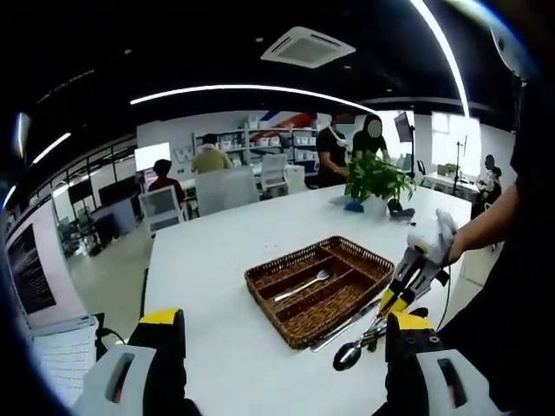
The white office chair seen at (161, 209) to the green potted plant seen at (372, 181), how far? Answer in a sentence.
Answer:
A string stretched from the white office chair seen at (161, 209) to the green potted plant seen at (372, 181) would measure 211 cm.
